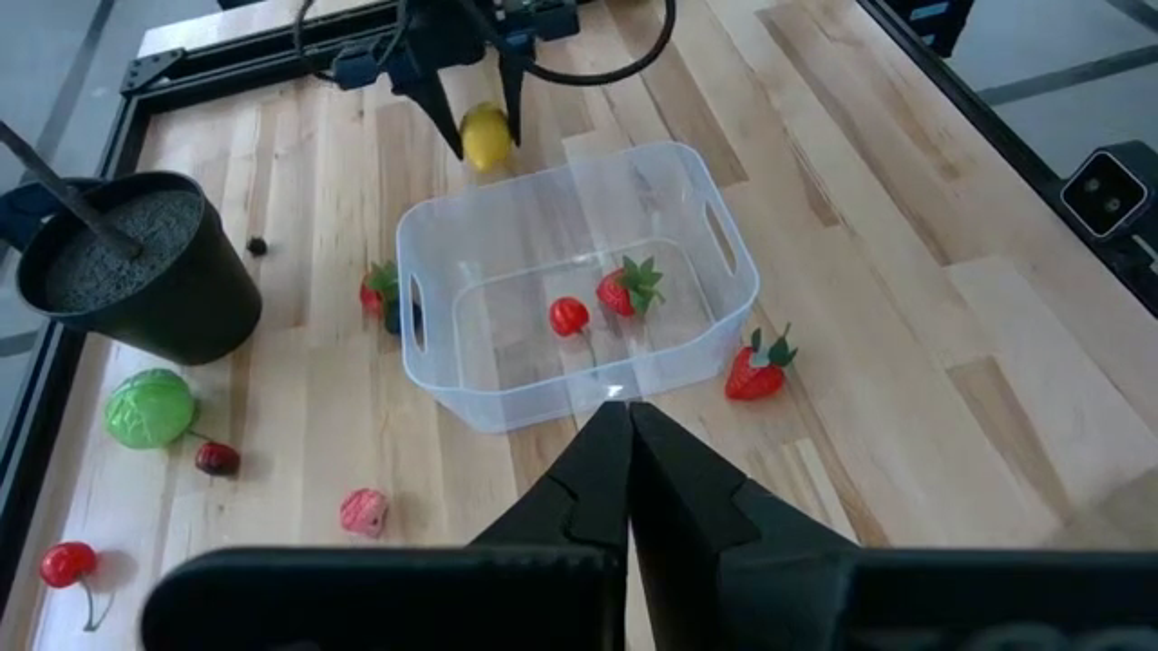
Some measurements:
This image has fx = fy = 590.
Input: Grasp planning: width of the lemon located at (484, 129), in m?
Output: 0.037
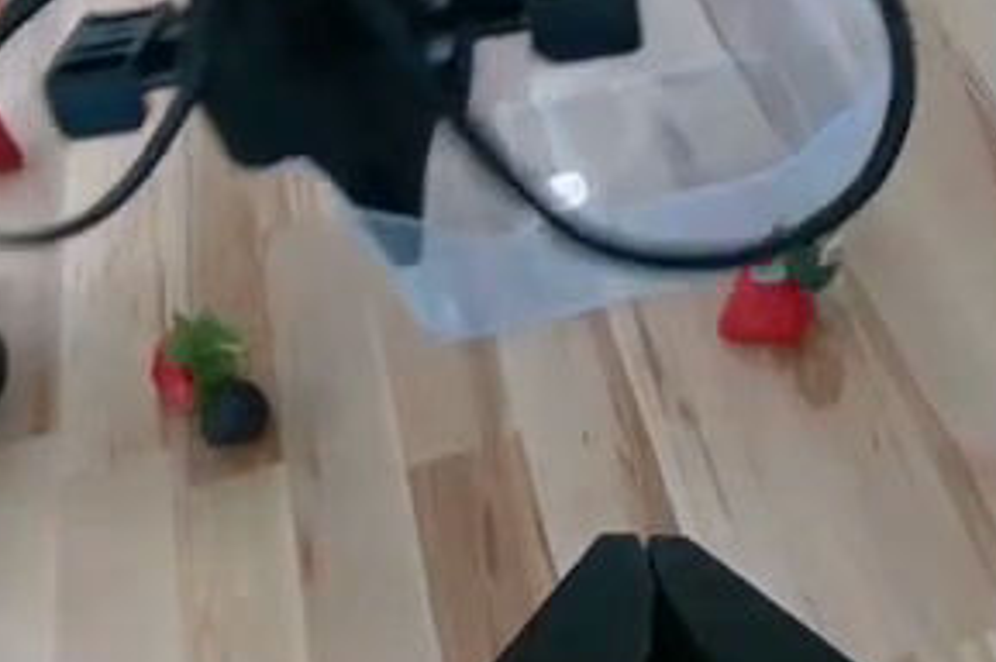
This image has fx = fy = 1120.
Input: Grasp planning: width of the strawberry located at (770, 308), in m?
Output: 0.031
